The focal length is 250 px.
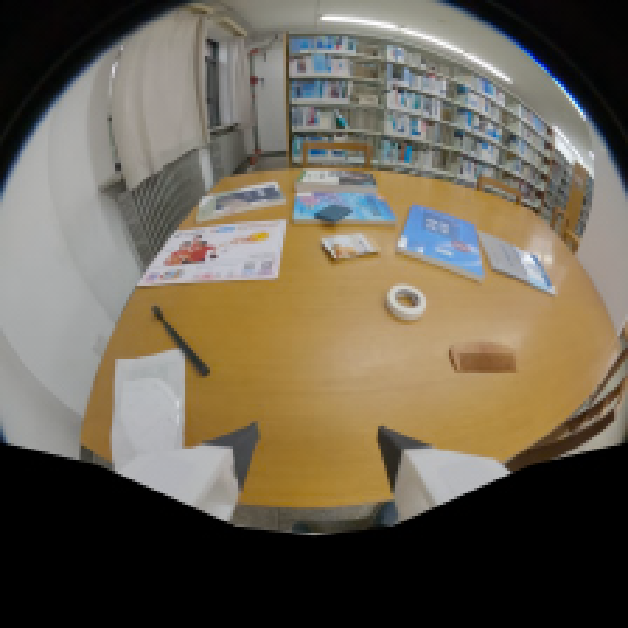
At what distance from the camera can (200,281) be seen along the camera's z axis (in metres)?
0.42

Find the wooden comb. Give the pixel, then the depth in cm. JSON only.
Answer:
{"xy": [483, 360], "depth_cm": 30.2}

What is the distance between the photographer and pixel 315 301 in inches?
15.11

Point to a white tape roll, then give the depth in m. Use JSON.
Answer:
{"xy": [407, 301], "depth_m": 0.383}

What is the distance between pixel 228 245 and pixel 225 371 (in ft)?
1.02

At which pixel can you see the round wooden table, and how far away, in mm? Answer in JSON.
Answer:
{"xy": [323, 379], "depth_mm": 295}

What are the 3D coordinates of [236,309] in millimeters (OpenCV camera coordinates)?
(-122, -9, 373)

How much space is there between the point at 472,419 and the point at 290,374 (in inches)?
9.73

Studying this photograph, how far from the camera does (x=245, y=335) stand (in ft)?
1.12

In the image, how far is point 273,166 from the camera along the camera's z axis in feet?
10.68

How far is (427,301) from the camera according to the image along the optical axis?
38.3 centimetres

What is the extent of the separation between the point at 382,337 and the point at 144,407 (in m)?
0.35

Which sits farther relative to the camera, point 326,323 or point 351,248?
point 351,248

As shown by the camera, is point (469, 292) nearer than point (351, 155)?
Yes

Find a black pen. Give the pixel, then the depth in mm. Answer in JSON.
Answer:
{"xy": [180, 340], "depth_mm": 328}

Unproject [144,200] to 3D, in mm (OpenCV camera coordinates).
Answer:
(-1110, -755, 1172)

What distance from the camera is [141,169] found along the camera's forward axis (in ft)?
3.25

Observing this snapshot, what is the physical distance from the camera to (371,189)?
2.221 ft

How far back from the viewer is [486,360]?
301 mm

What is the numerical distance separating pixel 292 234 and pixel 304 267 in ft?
0.42

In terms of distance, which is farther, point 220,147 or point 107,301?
point 220,147
